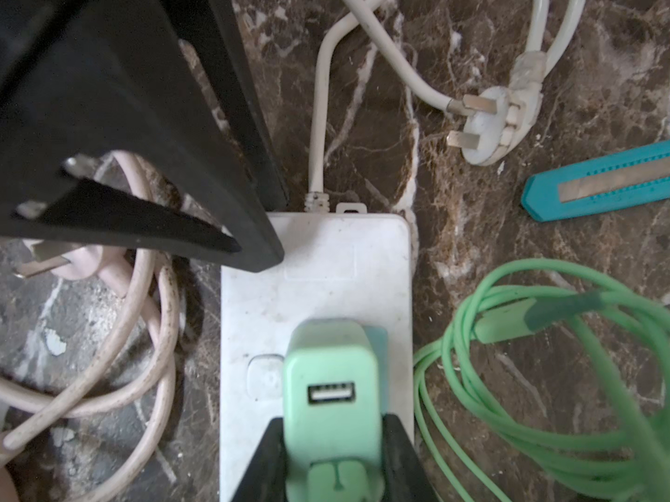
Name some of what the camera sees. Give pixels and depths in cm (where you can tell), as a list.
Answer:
- plug [331, 379]: 8.0 cm
- teal utility knife [652, 171]: 17.2 cm
- white power strip [313, 277]: 12.5 cm
- coiled green cable [566, 364]

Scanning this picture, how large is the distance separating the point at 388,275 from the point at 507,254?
0.08 meters

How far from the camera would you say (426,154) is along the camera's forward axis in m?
0.17

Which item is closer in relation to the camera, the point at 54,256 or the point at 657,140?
the point at 54,256

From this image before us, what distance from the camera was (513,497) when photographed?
16.2cm

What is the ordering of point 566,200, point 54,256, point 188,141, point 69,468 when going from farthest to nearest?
point 566,200 → point 69,468 → point 54,256 → point 188,141

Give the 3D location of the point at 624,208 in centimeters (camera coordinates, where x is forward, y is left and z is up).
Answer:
(16.9, -15.6, 2.2)

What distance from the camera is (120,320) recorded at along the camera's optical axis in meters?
0.13

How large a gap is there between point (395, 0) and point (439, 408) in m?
0.20

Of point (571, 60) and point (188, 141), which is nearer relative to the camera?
point (188, 141)

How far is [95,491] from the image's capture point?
124 mm

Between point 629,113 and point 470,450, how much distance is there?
198 mm

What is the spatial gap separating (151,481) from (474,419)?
158 millimetres

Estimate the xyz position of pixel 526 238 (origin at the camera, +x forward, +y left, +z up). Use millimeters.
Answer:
(170, -103, 6)

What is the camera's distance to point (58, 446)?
14.0cm

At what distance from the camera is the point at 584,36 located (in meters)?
0.18

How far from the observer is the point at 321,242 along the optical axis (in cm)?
12.6

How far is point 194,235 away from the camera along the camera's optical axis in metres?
0.10
